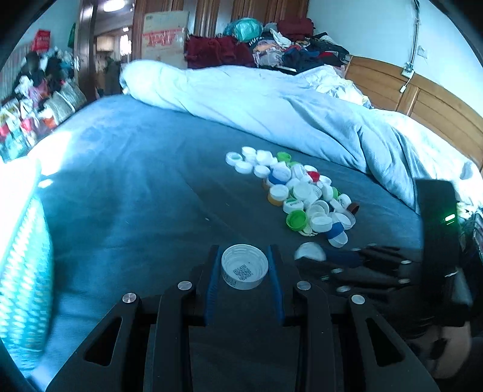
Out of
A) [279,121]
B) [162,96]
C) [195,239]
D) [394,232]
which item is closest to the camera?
[195,239]

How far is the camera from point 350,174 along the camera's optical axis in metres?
0.381

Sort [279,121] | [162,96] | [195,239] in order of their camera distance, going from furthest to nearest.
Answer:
[162,96] > [279,121] > [195,239]

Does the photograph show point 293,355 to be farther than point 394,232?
No

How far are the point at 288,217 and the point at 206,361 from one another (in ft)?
0.667

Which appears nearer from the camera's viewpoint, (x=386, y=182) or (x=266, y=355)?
(x=266, y=355)

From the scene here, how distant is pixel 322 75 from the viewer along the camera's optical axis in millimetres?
929

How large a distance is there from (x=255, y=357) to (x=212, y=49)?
1595mm

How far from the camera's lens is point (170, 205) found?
245 mm

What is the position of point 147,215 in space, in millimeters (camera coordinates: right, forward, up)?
(-125, 224, -15)

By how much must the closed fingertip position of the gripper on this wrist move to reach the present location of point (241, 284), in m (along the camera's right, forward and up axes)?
(0.000, -0.035, -0.009)

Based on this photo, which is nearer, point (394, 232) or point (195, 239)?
point (195, 239)

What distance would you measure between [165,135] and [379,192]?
1.749 ft

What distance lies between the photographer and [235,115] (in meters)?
0.479

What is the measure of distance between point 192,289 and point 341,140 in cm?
45.4

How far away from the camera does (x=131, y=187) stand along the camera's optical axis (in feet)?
0.849

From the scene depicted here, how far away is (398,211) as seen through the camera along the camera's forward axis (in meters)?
0.308

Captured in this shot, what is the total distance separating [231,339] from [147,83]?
89.4 centimetres

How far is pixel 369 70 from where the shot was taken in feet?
2.697

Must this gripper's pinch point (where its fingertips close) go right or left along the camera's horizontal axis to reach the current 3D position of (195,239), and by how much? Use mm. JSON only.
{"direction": "left", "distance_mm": 56}

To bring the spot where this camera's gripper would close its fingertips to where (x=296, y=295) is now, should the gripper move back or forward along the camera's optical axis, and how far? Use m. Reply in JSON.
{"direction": "back", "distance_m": 0.061}

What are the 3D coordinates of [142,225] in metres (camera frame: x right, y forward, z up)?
(-0.127, 0.211, -0.026)

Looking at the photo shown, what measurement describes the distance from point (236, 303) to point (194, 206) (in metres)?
0.142

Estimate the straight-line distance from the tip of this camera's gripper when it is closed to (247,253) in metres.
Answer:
0.023

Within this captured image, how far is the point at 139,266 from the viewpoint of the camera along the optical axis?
172 millimetres

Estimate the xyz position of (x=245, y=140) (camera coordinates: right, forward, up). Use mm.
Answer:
(7, 428, 152)

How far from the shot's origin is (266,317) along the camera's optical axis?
15.4 centimetres
